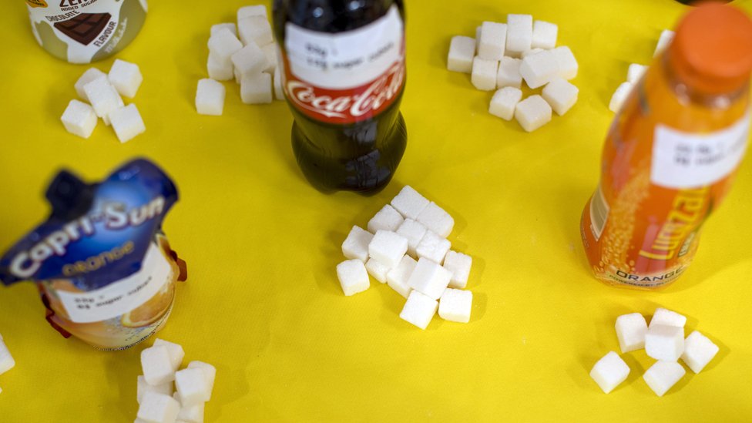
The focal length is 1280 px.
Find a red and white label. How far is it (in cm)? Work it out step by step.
Location: (344, 70)
Endpoints: (283, 85), (403, 55)
Apparent span = sqrt((403 - 283)^2 + (85 - 55)^2) = 124 px
Physical span ≈ 6.0 cm
Depth = focal length * physical span / apparent span = 1280 * 6.0 / 124 = 61.9 cm
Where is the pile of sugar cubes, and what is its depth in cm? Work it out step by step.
Location: (411, 260)
Endpoints: (369, 223), (469, 312)
Apparent span = sqrt((469 - 369)^2 + (312 - 223)^2) = 134 px
Physical span ≈ 7.3 cm
Depth = focal length * physical span / apparent span = 1280 * 7.3 / 134 = 69.7 cm
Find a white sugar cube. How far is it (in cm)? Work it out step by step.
Location: (429, 278)
Endpoints: (413, 270), (445, 287)
Apparent span = sqrt((445 - 413)^2 + (287 - 270)^2) = 36 px
Physical span ≈ 2.0 cm
Depth = focal length * physical span / apparent span = 1280 * 2.0 / 36 = 71.1 cm
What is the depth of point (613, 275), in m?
0.680
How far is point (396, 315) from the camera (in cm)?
69.1
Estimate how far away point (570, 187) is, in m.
0.724
